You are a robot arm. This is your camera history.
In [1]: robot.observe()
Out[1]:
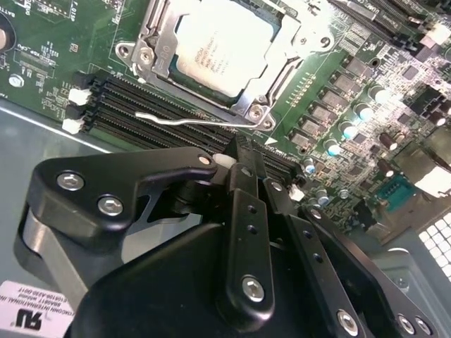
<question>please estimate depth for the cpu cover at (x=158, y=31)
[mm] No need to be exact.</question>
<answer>142 mm</answer>
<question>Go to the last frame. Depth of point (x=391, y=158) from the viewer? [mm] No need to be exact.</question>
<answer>191 mm</answer>
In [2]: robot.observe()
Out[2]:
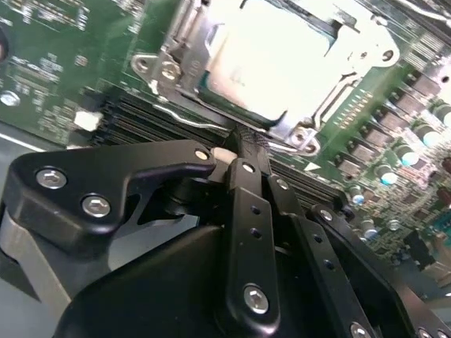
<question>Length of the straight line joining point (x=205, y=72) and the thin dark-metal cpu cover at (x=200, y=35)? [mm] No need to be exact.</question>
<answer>16 mm</answer>
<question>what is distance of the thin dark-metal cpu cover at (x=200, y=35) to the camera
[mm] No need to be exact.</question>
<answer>127 mm</answer>
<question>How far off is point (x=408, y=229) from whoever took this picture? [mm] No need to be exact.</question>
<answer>204 mm</answer>
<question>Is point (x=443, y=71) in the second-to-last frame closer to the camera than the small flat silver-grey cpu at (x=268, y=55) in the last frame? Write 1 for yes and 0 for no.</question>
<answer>0</answer>
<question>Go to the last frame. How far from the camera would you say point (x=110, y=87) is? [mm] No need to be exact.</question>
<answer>146 mm</answer>
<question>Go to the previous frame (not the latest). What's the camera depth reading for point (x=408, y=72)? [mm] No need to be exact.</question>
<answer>157 mm</answer>
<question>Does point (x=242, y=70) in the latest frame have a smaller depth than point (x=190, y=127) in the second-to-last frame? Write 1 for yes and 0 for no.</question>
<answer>1</answer>
